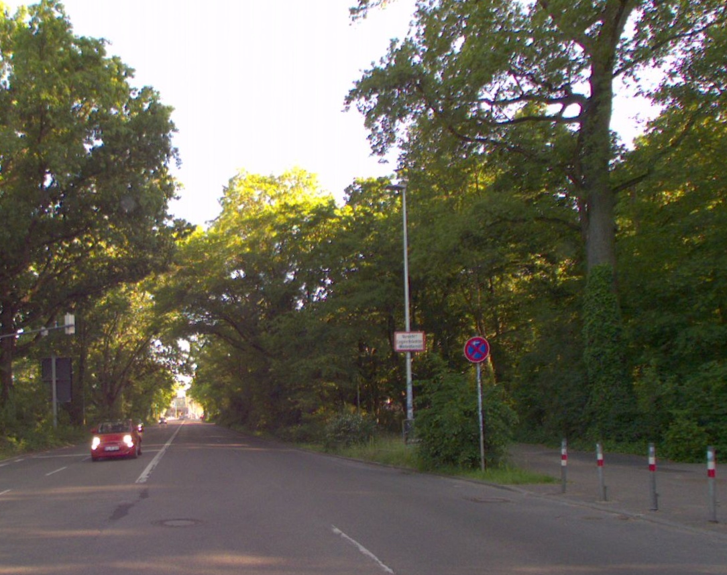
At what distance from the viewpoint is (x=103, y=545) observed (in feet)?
21.9

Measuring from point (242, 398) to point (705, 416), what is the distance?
46619 millimetres

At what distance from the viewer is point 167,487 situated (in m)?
12.6

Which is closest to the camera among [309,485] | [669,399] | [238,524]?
[238,524]

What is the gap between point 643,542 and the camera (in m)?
8.33

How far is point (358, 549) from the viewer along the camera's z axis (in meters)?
6.98

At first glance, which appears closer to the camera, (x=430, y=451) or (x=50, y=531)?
(x=50, y=531)

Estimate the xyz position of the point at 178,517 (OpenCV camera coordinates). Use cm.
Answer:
(-263, 324, 881)

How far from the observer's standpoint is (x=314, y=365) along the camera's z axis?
98.3 ft

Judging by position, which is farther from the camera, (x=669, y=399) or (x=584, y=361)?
(x=584, y=361)

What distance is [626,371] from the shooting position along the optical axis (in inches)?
915

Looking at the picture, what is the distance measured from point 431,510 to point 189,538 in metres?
4.34

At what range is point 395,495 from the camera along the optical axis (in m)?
12.1

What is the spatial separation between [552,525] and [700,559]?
6.76 feet

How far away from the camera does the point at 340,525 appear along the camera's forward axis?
8730 millimetres

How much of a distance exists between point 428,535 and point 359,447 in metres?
16.5

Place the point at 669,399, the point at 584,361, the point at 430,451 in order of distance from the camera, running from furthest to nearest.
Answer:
the point at 584,361 → the point at 669,399 → the point at 430,451

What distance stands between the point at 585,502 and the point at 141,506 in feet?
23.3

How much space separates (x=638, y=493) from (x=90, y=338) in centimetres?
4972

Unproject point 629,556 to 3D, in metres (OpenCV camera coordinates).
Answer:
(2.68, 2.79, 7.44)

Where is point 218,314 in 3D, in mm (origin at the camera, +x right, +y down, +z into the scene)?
(-9587, 1499, 42606)

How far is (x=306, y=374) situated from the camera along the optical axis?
33330 mm

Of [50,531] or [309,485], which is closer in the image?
[50,531]
